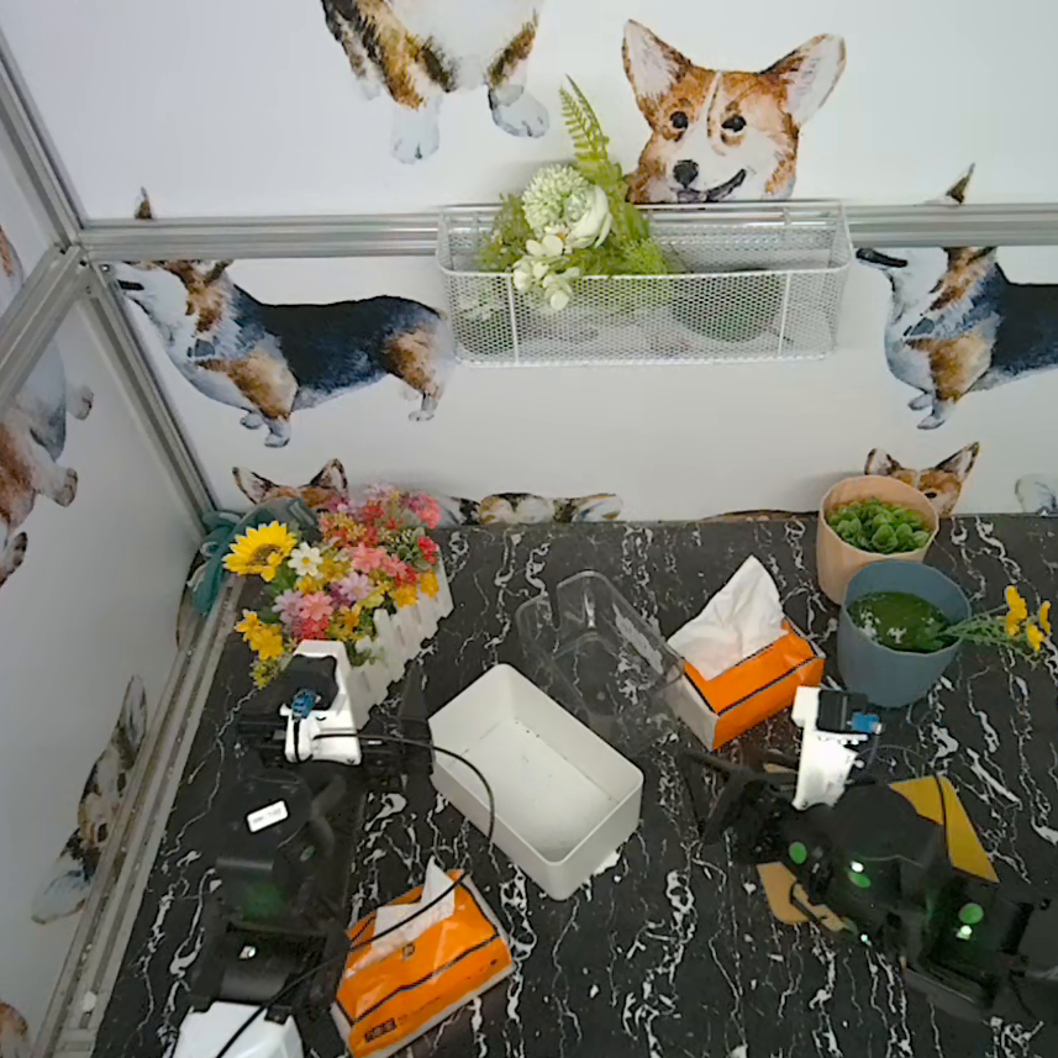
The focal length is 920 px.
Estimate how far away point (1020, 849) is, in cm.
94.6
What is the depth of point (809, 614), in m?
1.15
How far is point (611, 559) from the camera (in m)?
1.21
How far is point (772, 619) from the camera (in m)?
1.00
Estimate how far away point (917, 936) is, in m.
0.59
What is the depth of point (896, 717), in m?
1.04
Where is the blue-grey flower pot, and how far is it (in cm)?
(901, 625), 103.7 cm
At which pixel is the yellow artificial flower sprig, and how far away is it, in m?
(1020, 624), 0.934 m
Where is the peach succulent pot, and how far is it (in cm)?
(861, 521), 106.8 cm
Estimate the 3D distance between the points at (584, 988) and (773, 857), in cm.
28.2
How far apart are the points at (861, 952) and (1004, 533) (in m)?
0.63
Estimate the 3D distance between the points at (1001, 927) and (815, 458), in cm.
73.8
